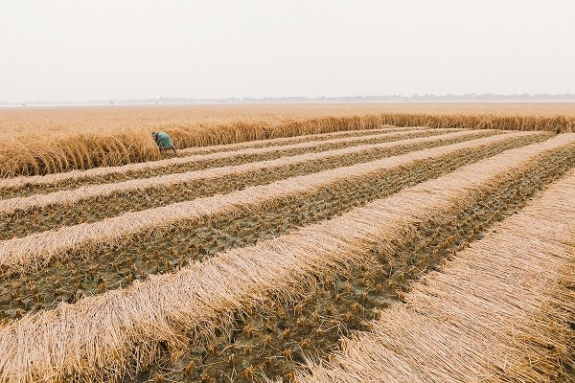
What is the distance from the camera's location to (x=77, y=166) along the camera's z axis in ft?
37.7

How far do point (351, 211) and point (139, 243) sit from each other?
387 centimetres

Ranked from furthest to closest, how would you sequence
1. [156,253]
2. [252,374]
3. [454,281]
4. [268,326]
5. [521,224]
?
[521,224] → [156,253] → [454,281] → [268,326] → [252,374]

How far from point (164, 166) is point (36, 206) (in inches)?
178

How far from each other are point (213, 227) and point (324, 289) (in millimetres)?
2742

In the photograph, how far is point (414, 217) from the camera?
6531mm

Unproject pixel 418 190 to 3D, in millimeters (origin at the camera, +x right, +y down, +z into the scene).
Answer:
(3070, -34, 8320)

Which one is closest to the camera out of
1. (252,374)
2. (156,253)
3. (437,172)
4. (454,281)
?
(252,374)

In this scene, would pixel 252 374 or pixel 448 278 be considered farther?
pixel 448 278

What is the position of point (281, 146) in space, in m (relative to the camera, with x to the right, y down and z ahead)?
(-0.29, -2.12, 16.52)

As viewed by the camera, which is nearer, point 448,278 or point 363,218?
point 448,278

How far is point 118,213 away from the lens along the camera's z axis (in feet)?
23.4

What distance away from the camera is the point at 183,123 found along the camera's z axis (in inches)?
704

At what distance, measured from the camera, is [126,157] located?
489 inches

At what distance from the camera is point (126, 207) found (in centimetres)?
748

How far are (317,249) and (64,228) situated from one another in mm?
4386

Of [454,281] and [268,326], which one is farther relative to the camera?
[454,281]

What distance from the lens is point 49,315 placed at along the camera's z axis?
3648 mm

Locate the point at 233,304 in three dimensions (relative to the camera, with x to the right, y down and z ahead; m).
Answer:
(-0.59, 1.24, 3.88)

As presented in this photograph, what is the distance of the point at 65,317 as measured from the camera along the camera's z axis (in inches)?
142

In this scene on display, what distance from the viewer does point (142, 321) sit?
3.54m

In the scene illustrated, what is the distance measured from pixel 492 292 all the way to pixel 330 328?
78.9 inches

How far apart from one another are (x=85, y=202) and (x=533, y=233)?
8666 mm
